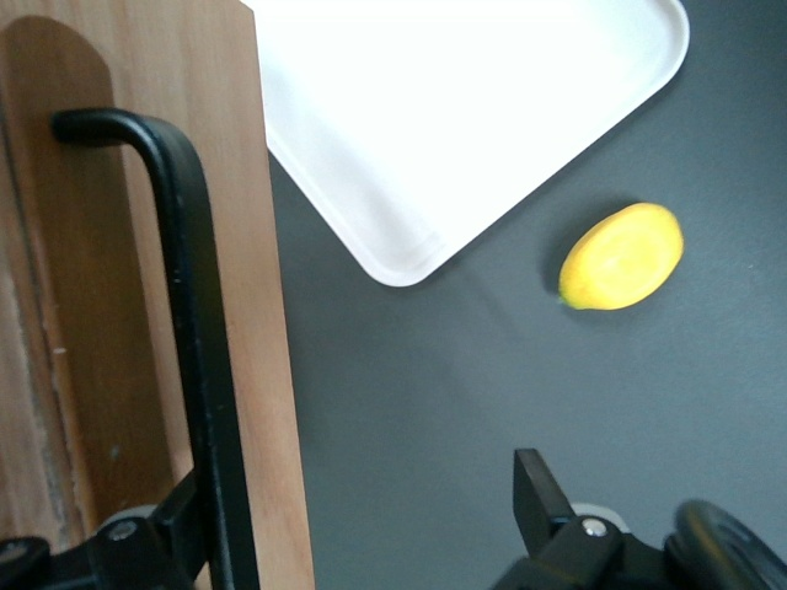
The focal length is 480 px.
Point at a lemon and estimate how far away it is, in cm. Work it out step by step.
Location: (621, 256)
Opposite edges: (596, 225), (644, 297)
Size in the image = √((644 − 596)² + (297 − 225)²) = 87 px
True size ≈ 5.6 cm
Distance = focal length × true size / size in the image = 480 × 5.6 / 87 = 30.9 cm
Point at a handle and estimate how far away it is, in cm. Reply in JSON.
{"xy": [186, 307], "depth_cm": 10.7}
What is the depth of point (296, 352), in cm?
41.9
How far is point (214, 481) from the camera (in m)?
0.11
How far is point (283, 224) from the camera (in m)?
0.40
